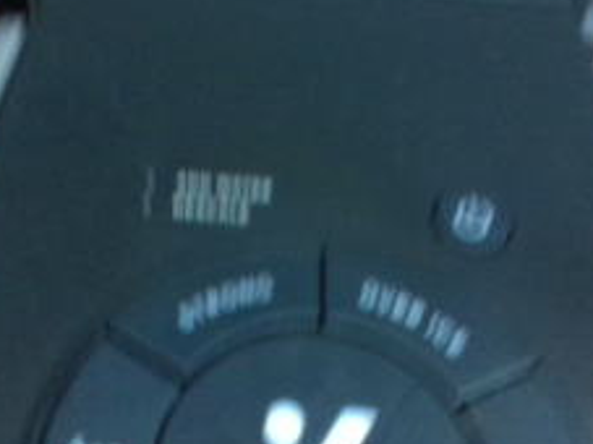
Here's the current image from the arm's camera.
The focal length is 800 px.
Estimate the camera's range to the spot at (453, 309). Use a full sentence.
In this image, the depth of the spot at (453, 309) is roughly 11.1 centimetres.

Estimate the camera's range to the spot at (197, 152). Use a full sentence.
In this image, the depth of the spot at (197, 152) is roughly 12.8 centimetres.

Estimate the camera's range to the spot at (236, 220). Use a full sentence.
In this image, the depth of the spot at (236, 220) is roughly 11.9 centimetres.

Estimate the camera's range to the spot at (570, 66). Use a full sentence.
In this image, the depth of the spot at (570, 66) is roughly 15.4 centimetres.

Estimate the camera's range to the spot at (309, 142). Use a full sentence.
In this image, the depth of the spot at (309, 142) is roughly 13.2 centimetres.

